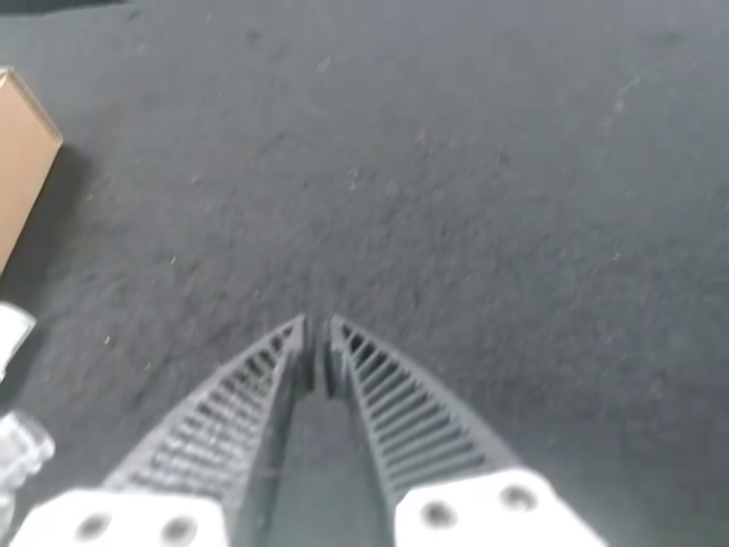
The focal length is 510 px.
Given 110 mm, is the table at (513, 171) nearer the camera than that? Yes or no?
no
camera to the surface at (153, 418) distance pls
about 202 mm
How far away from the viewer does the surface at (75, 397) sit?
about 210 mm
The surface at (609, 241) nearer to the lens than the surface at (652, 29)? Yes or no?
yes
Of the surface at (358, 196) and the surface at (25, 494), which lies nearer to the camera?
the surface at (25, 494)
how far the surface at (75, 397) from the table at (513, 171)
about 219 mm
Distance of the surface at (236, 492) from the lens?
about 81 mm
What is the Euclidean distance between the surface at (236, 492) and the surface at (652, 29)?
about 332 mm
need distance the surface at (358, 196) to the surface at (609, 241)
about 116 mm
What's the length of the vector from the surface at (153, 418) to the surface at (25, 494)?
about 52 mm
